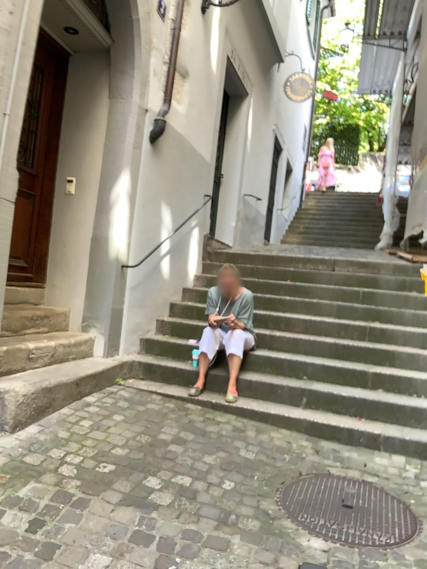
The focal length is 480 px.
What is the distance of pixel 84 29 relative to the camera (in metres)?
3.85

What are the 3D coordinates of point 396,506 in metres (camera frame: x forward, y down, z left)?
(2.51, 1.17, -0.95)

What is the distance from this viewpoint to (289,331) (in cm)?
459

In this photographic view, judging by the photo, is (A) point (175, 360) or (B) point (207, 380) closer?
(B) point (207, 380)

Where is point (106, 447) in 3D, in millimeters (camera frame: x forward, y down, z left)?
(2734, 937, 615)

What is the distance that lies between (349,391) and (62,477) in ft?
7.57

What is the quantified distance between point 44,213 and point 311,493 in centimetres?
319

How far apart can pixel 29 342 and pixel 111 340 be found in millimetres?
991

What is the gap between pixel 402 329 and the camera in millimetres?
4477

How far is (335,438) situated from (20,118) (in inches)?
112

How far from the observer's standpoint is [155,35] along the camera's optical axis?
4.36 meters

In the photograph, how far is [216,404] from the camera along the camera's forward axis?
3.68 m

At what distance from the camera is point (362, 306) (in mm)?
4961

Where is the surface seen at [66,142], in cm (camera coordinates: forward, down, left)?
(428, -126, 132)

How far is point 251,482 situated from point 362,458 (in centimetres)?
87

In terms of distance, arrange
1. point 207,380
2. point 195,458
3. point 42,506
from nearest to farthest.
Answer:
point 42,506 < point 195,458 < point 207,380

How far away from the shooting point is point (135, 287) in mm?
4527

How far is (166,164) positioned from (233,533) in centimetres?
350

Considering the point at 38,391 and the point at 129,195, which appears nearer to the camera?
the point at 38,391

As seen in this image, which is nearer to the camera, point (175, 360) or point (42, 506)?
point (42, 506)

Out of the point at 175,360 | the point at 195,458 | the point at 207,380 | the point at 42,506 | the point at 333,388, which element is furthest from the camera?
the point at 175,360

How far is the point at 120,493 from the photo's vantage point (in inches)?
90.7

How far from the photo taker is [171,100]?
468 cm
